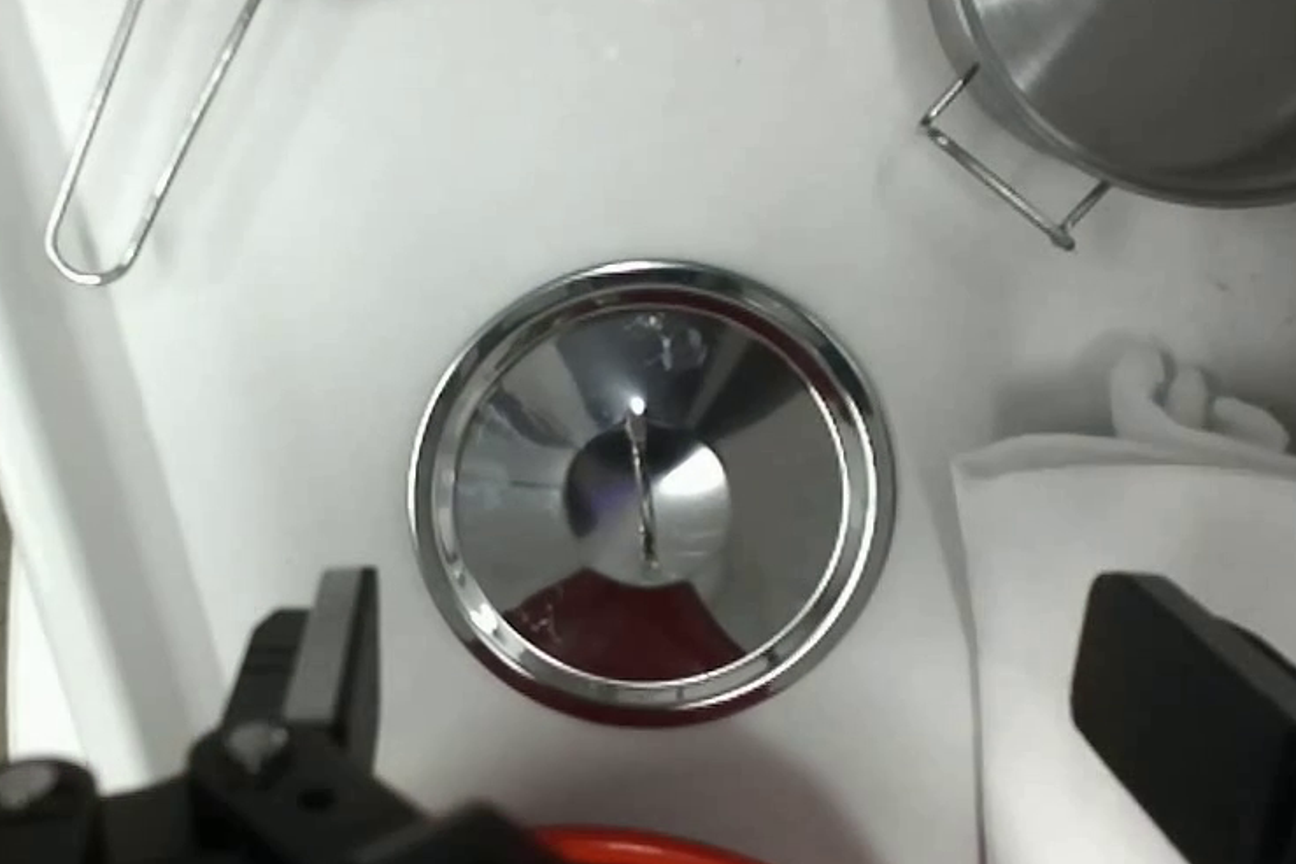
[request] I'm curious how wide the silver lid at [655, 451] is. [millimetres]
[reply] 99 millimetres.
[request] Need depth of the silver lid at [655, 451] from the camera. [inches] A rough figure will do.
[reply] 10 inches.
